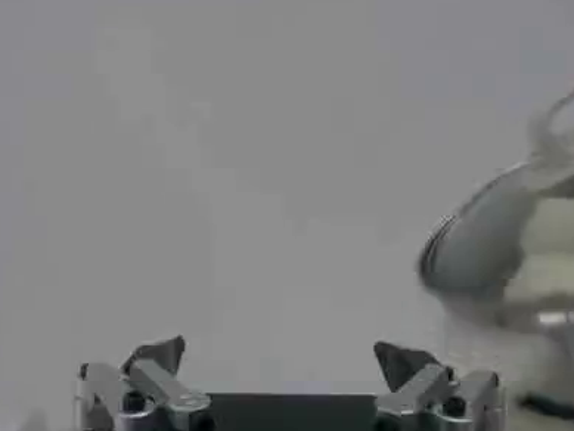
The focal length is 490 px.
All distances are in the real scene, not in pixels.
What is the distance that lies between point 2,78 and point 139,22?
0.596ft

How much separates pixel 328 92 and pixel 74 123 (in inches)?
12.16

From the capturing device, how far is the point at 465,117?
598mm

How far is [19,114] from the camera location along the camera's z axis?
575 mm

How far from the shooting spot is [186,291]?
575mm

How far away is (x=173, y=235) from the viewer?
0.577m

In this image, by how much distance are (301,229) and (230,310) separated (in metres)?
0.128

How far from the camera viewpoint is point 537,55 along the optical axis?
61.2 cm

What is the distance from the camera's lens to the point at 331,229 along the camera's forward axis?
1.911 feet

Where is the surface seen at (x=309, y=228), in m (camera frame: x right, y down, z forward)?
(0.025, 0.015, 0.582)

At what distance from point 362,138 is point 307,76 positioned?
9.9cm

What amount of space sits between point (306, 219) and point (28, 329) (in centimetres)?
36.4

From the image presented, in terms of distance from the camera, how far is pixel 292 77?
58.9cm

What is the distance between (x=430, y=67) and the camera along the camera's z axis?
60.0cm

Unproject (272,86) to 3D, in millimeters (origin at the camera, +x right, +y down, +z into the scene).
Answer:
(-19, -154, 588)

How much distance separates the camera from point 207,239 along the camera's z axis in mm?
578

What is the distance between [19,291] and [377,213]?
44.3 cm

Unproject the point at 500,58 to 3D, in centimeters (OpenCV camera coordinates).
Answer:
(25.8, -19.0, 60.9)
